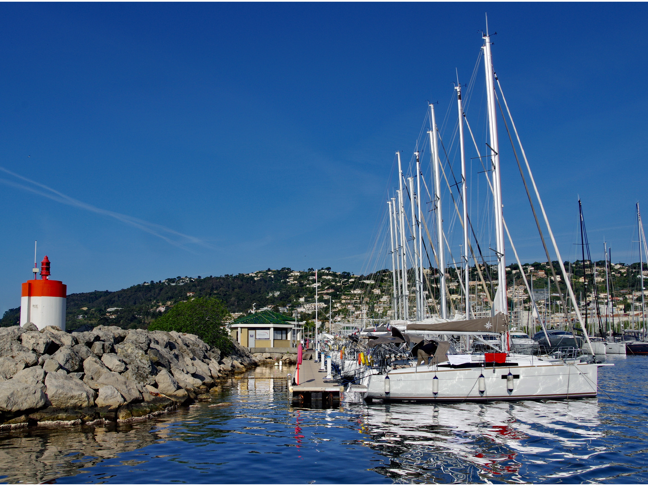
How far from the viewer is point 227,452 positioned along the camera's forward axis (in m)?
15.3

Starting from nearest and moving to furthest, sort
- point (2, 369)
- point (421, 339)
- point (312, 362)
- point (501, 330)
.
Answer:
point (2, 369) → point (501, 330) → point (421, 339) → point (312, 362)

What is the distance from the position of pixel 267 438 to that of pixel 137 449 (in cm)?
418

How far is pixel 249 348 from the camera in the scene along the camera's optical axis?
67452 mm

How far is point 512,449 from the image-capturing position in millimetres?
15253

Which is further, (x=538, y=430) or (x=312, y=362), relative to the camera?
(x=312, y=362)

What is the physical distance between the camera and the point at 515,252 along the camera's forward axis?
2776 centimetres

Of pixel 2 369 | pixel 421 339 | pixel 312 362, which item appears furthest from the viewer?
pixel 312 362

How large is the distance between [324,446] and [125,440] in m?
6.50

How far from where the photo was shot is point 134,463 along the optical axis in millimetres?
13883

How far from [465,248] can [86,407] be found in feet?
69.8

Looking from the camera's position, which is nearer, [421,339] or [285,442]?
[285,442]

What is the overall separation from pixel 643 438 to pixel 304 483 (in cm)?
1164

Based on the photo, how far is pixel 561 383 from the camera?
23.3 meters

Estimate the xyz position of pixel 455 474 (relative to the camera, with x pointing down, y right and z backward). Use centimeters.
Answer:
(581, 331, -1283)

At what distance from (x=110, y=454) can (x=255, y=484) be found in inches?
201

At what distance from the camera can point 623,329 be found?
70232 millimetres

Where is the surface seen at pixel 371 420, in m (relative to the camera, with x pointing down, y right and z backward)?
(6.97, 1.88, -20.04)

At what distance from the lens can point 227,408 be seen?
2396 centimetres

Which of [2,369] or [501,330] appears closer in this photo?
[2,369]

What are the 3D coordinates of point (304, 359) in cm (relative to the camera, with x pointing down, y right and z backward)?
(1265, -212, -5547)

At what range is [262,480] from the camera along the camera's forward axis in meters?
12.6

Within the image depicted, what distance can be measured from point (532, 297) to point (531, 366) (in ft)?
14.9
